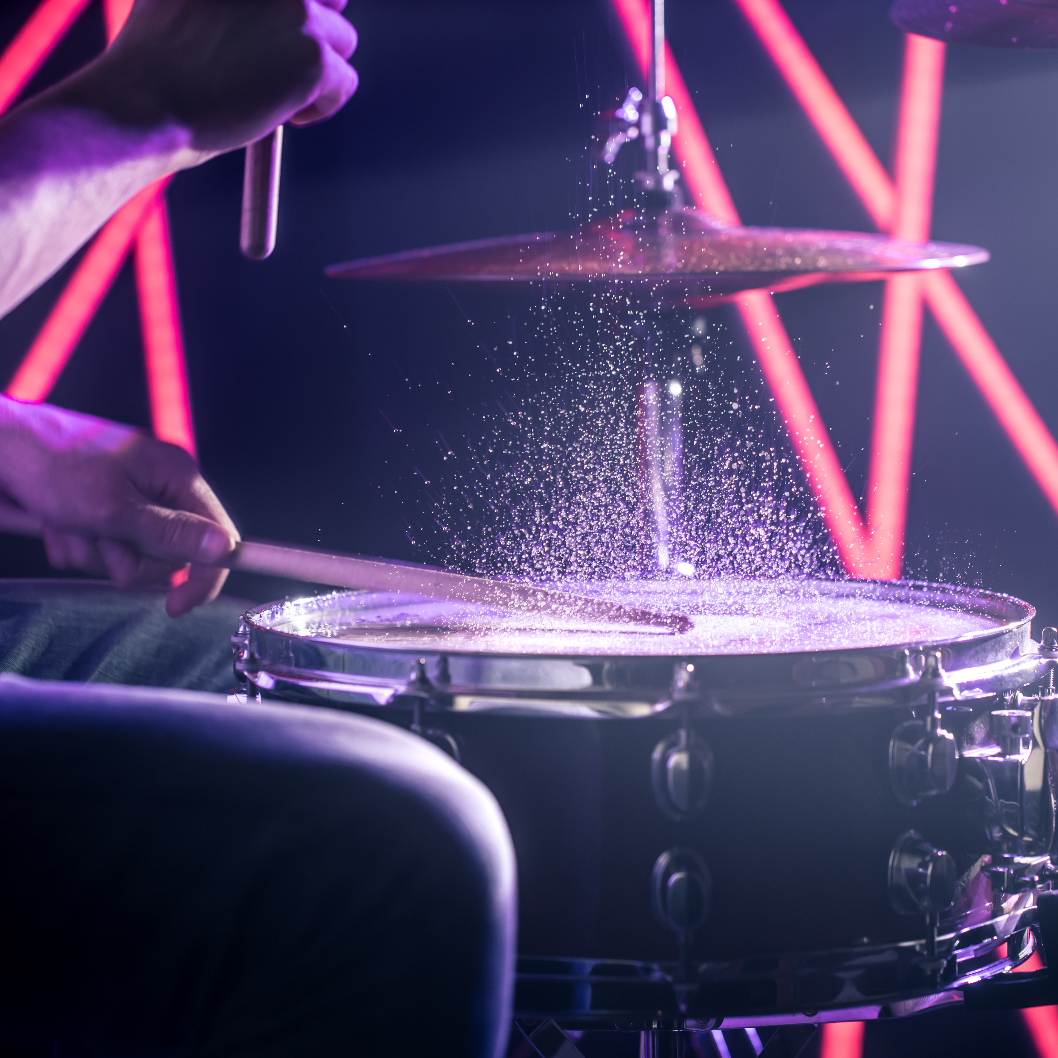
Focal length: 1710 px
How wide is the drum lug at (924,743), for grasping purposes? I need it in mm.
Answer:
about 31 mm
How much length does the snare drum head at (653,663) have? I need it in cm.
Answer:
about 37.3 cm
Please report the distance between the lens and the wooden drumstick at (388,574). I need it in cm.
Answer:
about 82.4 cm
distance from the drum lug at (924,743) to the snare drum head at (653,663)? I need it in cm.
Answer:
about 13.1 cm
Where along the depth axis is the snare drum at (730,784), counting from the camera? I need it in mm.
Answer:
about 736 mm
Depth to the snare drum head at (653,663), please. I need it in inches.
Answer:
about 28.7 in
